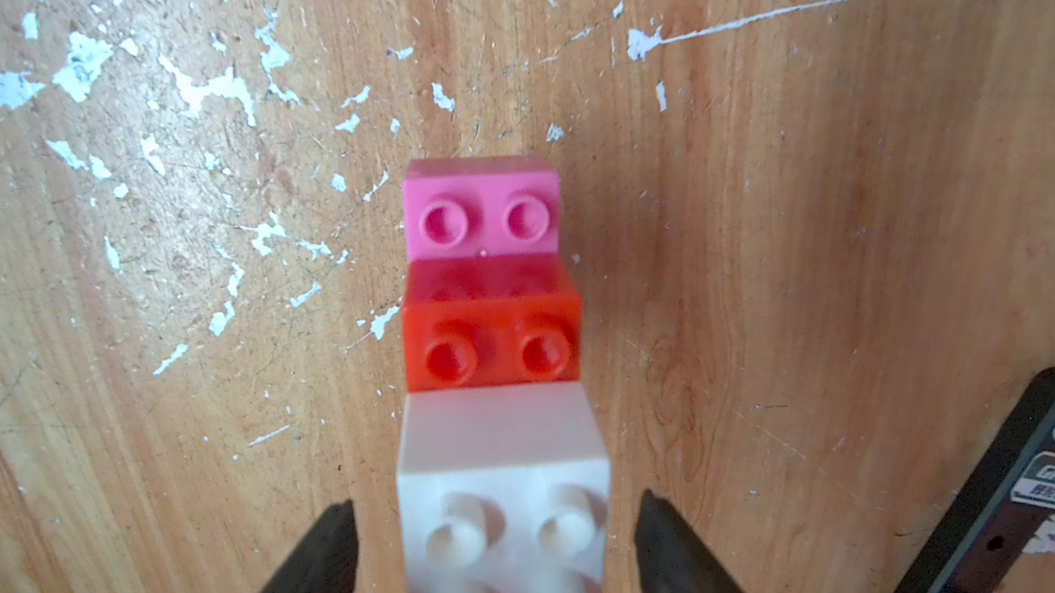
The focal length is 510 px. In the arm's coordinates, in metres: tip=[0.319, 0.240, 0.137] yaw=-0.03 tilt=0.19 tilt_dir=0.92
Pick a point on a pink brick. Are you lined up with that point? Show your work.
Pink brick: pixel (484, 208)
Spot straight below the gripper: (500, 529)
Gap right in the picture ≈ -0.002 m
Gap up in the picture ≈ 0.051 m
Picture right, in the arm's axes = (cos(yaw), sin(yaw)) = (cos(-0.03), sin(-0.03)) = (1.000, -0.030)
Picture up, in the arm's axes = (-sin(yaw), cos(yaw)) = (0.030, 1.000)
Move = gap right × picture right + gap up × picture up = -0.002 × (1.000, -0.030) + 0.051 × (0.030, 1.000) = (0.000, 0.051) m
Goal = tip + move = (0.319, 0.240) + (0.000, 0.051) = (0.319, 0.291) m
Length of the move = √(0.000² + 0.051²) = 0.051 m
Lined up (within 0.02 m)? 0.051 ≥ 0.02, so no
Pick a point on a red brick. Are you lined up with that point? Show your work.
Red brick: pixel (495, 340)
Spot straight below the gripper: (500, 529)
Gap right in the picture ≈ -0.001 m
Gap up in the picture ≈ 0.033 m
Picture right, in the arm's axes = (cos(yaw), sin(yaw)) = (cos(-0.03), sin(-0.03)) = (1.000, -0.030)
Picture up, in the arm's axes = (-sin(yaw), cos(yaw)) = (0.030, 1.000)
Move = gap right × picture right + gap up × picture up = -0.001 × (1.000, -0.030) + 0.033 × (0.030, 1.000) = (0.000, 0.033) m
Goal = tip + move = (0.319, 0.240) + (0.000, 0.033) = (0.319, 0.273) m
Length of the move = √(0.000² + 0.033²) = 0.033 m
Lined up (within 0.02 m)? 0.033 ≥ 0.02, so no
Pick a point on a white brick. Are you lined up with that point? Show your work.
White brick: pixel (502, 506)
Spot straight below the gripper: (500, 529)
Gap right in the picture ≈ -0.002 m
Gap up in the picture ≈ 0.018 m
Picture right, in the arm's axes = (cos(yaw), sin(yaw)) = (cos(-0.03), sin(-0.03)) = (1.000, -0.030)
Picture up, in the arm's axes = (-sin(yaw), cos(yaw)) = (0.030, 1.000)
Move = gap right × picture right + gap up × picture up = -0.002 × (1.000, -0.030) + 0.018 × (0.030, 1.000) = (-0.001, 0.018) m
Goal = tip + move = (0.319, 0.240) + (-0.001, 0.018) = (0.318, 0.258) m
Length of the move = √((-0.001)² + 0.018²) = 0.018 m
Lined up (within 0.02 m)? 0.018 < 0.02, so yes
